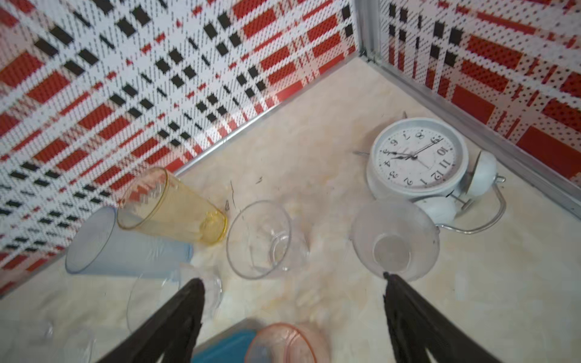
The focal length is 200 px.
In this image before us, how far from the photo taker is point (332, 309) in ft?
0.82

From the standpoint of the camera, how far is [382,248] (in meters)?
0.26

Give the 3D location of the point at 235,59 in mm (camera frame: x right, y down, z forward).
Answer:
(-117, -231, 423)

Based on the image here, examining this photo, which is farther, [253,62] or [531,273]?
[253,62]

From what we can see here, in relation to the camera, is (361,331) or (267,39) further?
(267,39)

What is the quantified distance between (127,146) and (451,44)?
2.132 feet

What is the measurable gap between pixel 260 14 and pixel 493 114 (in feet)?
1.37

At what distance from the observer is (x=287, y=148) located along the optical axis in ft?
1.32

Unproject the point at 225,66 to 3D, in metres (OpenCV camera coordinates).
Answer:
(-0.138, -0.219, 0.426)

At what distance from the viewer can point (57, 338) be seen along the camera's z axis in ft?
1.31

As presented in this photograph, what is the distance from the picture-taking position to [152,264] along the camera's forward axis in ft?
0.98

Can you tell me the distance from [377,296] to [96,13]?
0.54 meters

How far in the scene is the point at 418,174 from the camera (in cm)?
24.2

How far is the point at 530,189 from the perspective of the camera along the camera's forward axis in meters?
0.23

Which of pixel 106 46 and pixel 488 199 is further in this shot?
pixel 106 46

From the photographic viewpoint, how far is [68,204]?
502 mm

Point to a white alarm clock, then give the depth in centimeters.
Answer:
[415, 157], 25.3 centimeters

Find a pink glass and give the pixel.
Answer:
[282, 344]

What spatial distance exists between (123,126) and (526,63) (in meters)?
0.66
